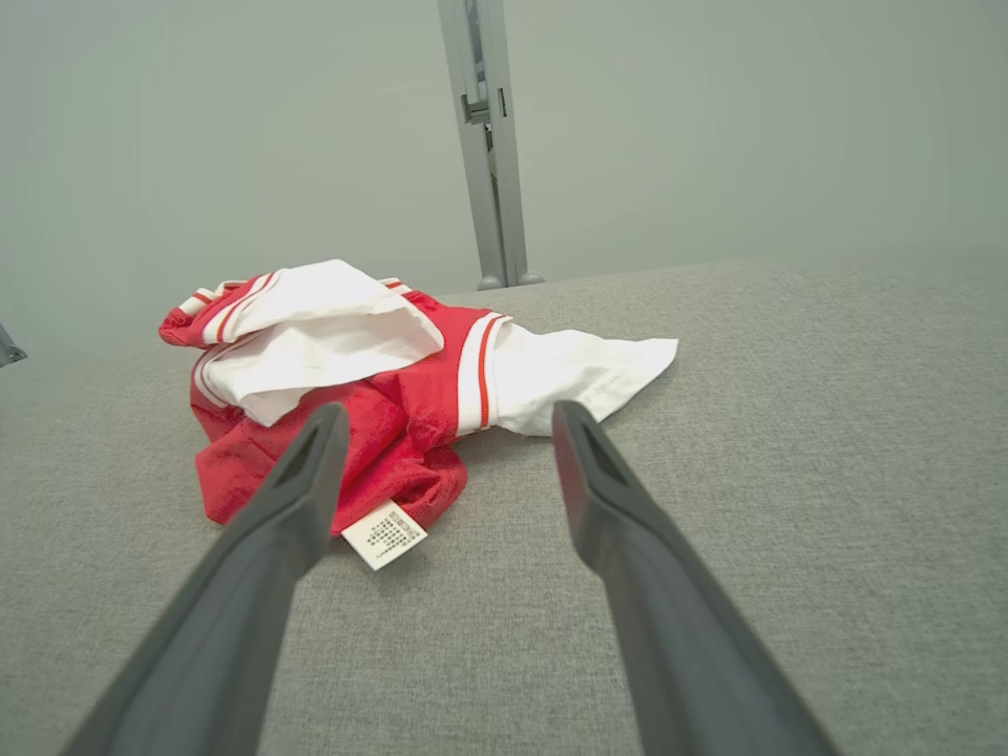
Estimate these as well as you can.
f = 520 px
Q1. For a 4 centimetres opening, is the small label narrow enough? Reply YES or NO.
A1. YES

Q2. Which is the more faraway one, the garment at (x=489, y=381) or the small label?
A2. the garment

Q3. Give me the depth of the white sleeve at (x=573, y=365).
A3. 27.2 centimetres

